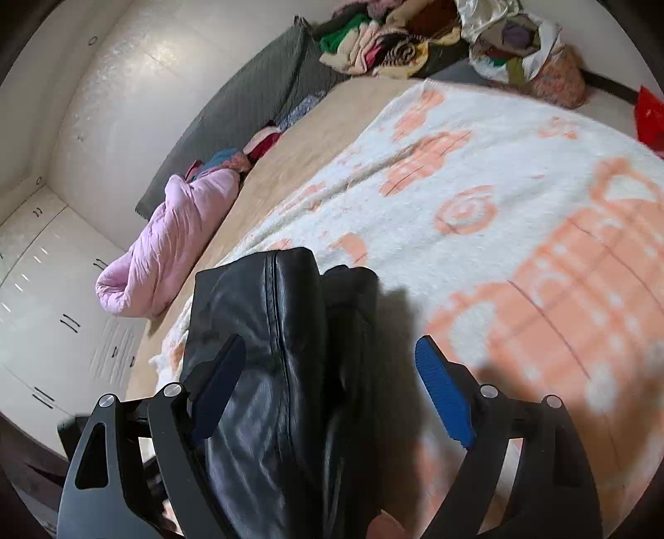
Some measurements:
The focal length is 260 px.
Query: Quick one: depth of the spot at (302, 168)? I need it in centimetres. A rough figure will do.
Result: 68 centimetres or so.
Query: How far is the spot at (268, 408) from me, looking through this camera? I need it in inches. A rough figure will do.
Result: I'd estimate 5 inches.
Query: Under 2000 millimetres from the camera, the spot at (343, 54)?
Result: Yep
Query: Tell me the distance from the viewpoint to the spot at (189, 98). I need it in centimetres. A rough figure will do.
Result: I'd estimate 151 centimetres.
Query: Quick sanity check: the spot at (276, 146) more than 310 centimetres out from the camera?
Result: Nope
